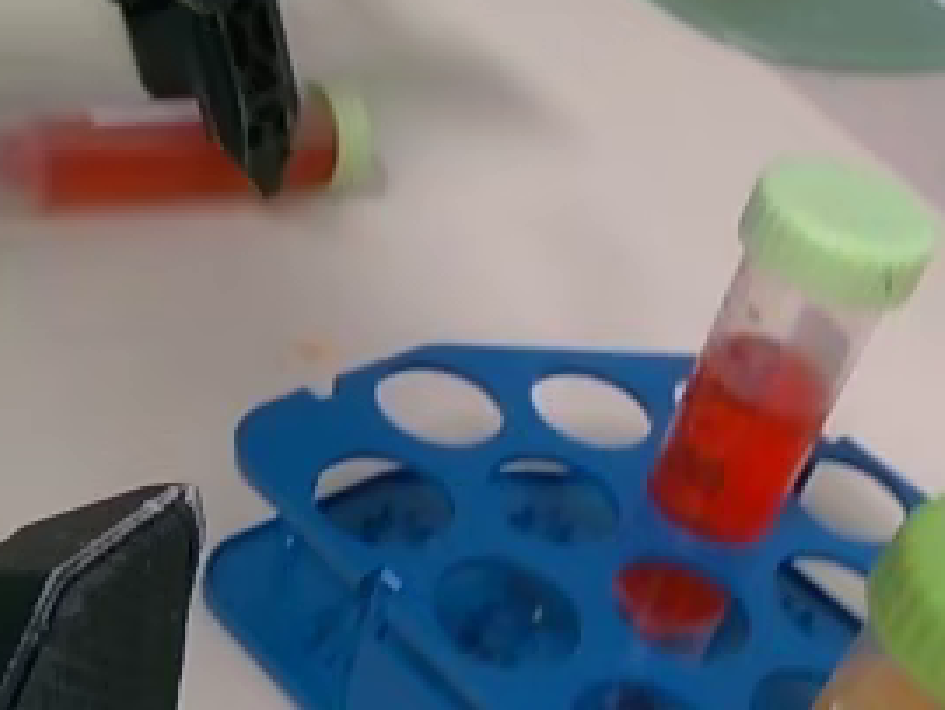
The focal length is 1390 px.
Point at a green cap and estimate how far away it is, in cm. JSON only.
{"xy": [845, 236], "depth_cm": 24.2}
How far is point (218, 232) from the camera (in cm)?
41.0
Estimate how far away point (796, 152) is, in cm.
57.1
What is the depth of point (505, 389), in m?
0.30
